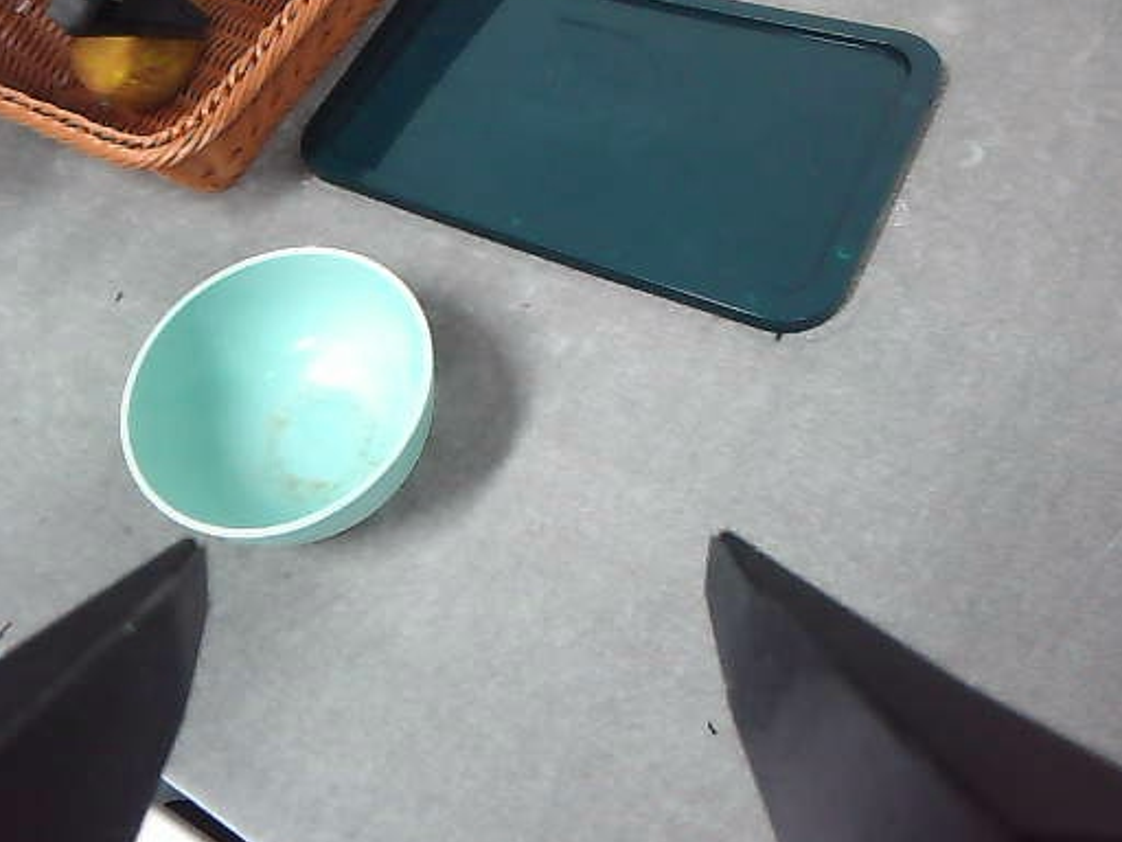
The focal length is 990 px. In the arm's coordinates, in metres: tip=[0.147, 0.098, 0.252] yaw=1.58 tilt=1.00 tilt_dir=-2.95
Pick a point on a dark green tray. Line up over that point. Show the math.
Dark green tray: at (656, 126)
Going straight down, the gripper lands at: (643, 839)
Error right in the image ≈ 0.036 m
Error up in the image ≈ 0.288 m
Image right, in the arm's axes = (cos(yaw), sin(yaw)) = (cos(1.58), sin(1.58)) = (-0.009, 1.000)
Image up, in the arm's axes = (-sin(yaw), cos(yaw)) = (-1.000, -0.009)
Move = error right × image right + error up × image up = 0.036 × (-0.009, 1.000) + 0.288 × (-1.000, -0.009) = (-0.288, 0.033) m
Target = tip + move = (0.147, 0.098) + (-0.288, 0.033) = (-0.141, 0.131) m
Length of the move = √((-0.288)² + 0.033²) = 0.290 m
Lined up before moving (within 0.02 m)? 0.290 ≥ 0.02, so no
